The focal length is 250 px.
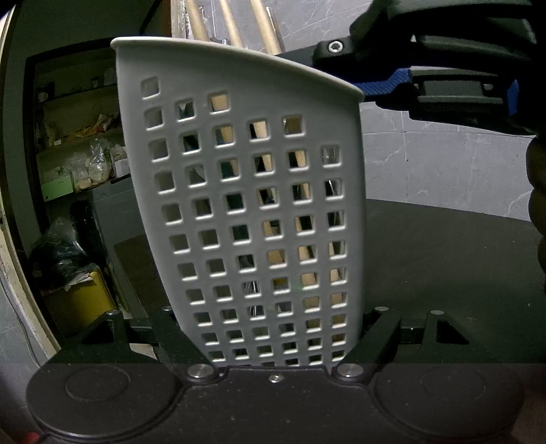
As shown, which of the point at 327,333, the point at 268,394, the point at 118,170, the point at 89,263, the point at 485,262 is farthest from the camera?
the point at 118,170

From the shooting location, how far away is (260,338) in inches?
3.56

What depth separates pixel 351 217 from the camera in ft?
0.255

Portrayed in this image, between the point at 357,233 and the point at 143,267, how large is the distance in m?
0.339

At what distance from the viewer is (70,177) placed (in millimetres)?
1351

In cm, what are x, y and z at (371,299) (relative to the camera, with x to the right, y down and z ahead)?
(8.3, 5.6, 20.5)

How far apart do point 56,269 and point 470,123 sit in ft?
5.768

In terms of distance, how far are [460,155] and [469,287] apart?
1.006 ft

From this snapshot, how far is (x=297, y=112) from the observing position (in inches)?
2.55

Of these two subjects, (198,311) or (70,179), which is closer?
(198,311)

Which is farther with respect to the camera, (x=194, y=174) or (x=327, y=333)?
(x=327, y=333)

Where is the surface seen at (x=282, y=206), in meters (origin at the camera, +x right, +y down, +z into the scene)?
(0.002, -0.008, 0.075)

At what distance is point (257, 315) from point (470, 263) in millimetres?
257

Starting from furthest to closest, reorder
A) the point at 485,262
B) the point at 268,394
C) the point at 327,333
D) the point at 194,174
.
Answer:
the point at 485,262 → the point at 327,333 → the point at 194,174 → the point at 268,394

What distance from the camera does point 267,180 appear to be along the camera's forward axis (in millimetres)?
71

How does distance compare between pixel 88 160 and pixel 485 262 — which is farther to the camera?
pixel 88 160

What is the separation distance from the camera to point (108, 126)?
60.01 inches

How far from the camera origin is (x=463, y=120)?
0.317 ft

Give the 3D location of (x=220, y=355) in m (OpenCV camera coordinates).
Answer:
(-0.022, 0.049, 0.093)

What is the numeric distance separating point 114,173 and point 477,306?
2.129m

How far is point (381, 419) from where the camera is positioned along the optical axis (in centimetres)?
3.9

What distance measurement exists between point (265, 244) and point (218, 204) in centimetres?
1.9

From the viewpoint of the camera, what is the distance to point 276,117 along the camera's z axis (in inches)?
2.56
